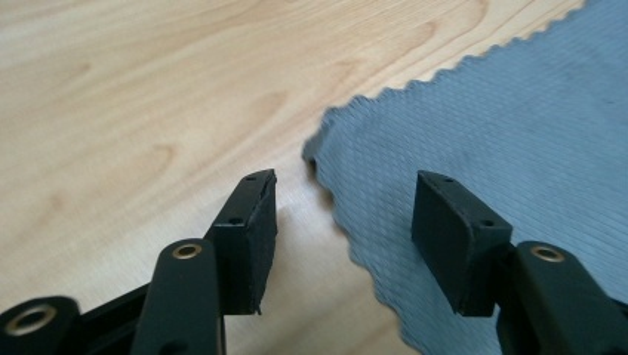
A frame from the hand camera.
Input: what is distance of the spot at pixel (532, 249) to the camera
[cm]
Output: Around 6.4 cm.
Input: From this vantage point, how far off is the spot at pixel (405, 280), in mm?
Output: Around 102 mm.
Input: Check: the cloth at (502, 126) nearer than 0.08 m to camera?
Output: No.
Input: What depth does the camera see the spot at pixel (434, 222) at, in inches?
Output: Around 3.2 in.
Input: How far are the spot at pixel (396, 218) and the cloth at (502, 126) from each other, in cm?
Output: Around 6.1 cm.
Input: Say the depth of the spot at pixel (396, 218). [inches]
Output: Around 4.4 in.
